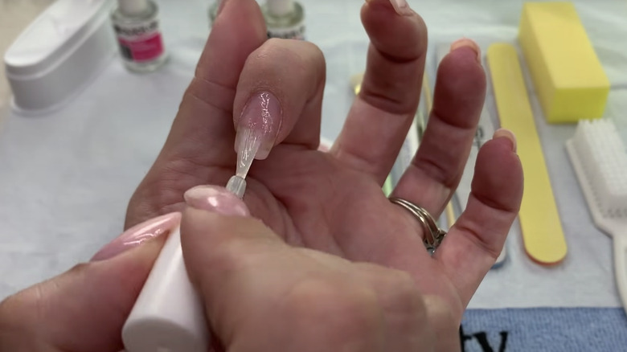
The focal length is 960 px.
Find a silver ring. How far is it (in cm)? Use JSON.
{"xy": [425, 223], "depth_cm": 28.7}
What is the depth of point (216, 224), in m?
0.217
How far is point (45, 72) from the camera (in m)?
0.391
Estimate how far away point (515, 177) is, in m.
0.276
